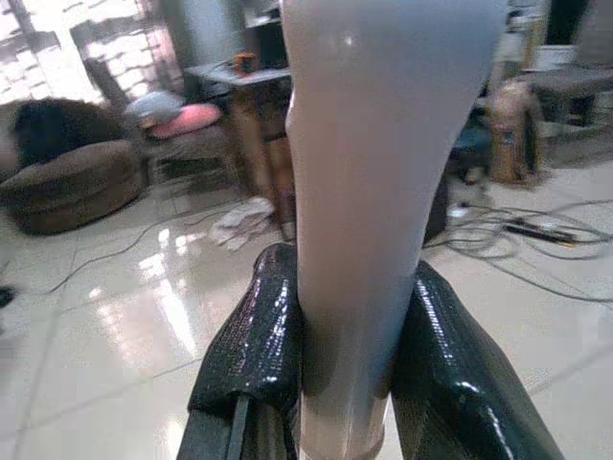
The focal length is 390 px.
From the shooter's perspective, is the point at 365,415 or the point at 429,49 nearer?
the point at 429,49

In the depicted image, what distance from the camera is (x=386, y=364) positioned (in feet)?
0.241

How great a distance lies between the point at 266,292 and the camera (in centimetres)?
6.5

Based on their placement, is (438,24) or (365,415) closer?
(438,24)

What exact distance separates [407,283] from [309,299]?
1.7 centimetres

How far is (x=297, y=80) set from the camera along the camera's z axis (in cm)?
6.1

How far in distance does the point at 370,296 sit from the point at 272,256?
21 millimetres

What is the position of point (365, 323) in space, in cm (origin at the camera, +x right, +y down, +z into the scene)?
(0.9, 1.6, 6.6)

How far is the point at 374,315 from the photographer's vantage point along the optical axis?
65 mm

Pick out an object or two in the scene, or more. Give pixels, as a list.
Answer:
- cluttered table (239,77)
- brown beanbag (68,187)

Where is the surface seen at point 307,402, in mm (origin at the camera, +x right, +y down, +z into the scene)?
(0, 36, 81)

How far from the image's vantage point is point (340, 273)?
6.1 cm

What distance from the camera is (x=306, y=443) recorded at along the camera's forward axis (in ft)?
0.300

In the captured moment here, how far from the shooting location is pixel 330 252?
0.061m

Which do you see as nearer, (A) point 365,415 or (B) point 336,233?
(B) point 336,233

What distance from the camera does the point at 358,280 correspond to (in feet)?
0.201
